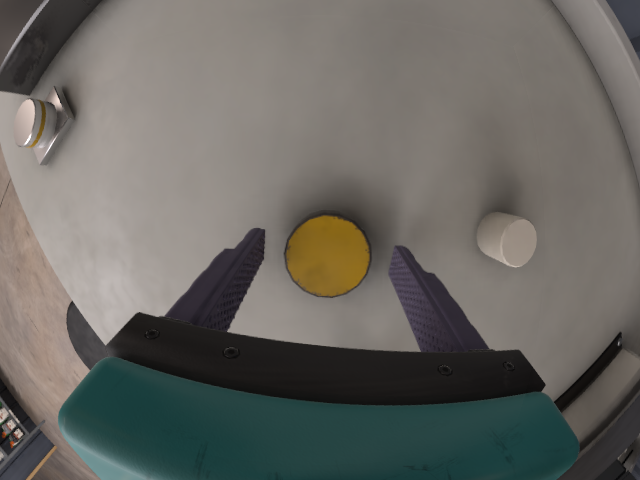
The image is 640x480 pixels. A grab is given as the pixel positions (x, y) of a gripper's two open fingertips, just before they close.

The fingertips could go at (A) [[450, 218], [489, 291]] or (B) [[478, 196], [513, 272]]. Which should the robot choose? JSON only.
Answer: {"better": "B", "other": "slips"}

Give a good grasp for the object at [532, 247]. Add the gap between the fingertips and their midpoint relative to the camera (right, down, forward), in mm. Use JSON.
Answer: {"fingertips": [[488, 268], [508, 202]], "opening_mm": 61, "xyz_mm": [155, -4, 214]}

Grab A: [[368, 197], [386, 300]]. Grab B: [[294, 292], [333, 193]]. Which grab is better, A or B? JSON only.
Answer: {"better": "B", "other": "slips"}

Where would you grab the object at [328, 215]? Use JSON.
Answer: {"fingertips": [[273, 254], [381, 246]]}

